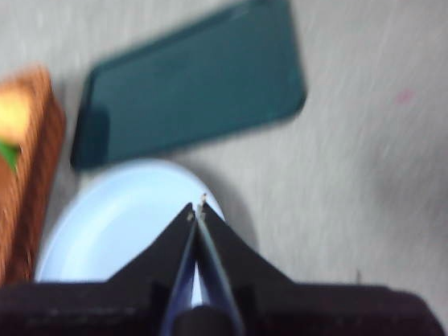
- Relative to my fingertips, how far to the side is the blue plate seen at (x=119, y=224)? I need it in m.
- Left: 0.074 metres
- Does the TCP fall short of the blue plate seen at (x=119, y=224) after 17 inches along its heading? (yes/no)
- No
